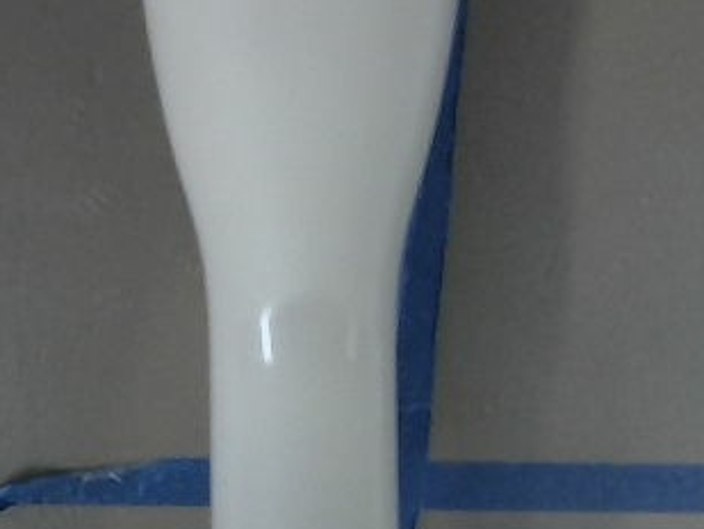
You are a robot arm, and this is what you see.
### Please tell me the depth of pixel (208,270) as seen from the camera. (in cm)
13.2 cm

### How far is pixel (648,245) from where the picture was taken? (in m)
0.192 m

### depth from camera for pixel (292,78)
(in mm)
120 mm

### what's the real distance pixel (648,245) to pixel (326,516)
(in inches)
3.7 in

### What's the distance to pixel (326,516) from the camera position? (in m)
0.120 m

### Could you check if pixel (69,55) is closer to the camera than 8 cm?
no

